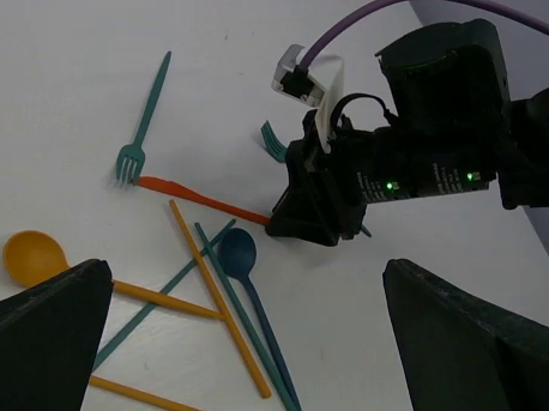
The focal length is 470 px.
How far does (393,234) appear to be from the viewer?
0.565 meters

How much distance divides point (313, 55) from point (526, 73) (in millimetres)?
611

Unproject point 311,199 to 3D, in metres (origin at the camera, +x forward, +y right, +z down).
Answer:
(0.389, 0.030, -0.005)

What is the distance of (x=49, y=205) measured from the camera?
357 millimetres

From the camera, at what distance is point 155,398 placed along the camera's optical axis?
0.338 m

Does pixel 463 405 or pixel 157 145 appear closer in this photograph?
pixel 463 405

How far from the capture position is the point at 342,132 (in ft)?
1.235

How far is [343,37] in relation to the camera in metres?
0.685

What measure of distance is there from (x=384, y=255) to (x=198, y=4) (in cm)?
36.3

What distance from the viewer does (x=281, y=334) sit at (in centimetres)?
42.2

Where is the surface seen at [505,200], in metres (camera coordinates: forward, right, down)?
(0.326, 0.159, -0.003)

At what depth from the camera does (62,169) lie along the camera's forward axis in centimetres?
37.5

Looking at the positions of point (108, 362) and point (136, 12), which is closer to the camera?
point (108, 362)

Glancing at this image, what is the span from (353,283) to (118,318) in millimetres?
249

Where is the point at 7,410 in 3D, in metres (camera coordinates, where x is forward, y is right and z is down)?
(0.088, -0.052, 0.040)

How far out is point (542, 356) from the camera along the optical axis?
0.230 feet

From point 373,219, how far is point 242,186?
175mm

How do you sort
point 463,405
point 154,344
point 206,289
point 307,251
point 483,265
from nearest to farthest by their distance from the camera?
point 463,405 → point 154,344 → point 206,289 → point 307,251 → point 483,265

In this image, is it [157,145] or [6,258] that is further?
[157,145]

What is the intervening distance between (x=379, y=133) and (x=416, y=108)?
5.3 cm

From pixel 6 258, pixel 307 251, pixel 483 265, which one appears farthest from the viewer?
pixel 483 265

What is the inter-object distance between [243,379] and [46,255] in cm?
18.4

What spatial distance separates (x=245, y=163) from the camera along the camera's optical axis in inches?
19.06
